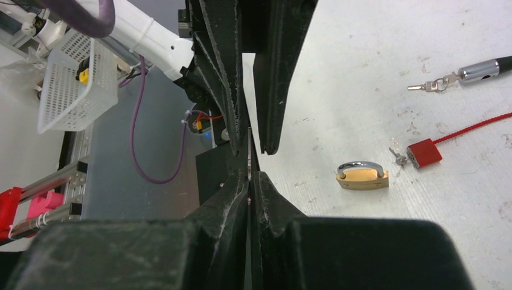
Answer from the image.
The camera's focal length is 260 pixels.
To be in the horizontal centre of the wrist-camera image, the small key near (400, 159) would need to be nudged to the left.
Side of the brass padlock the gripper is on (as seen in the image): left
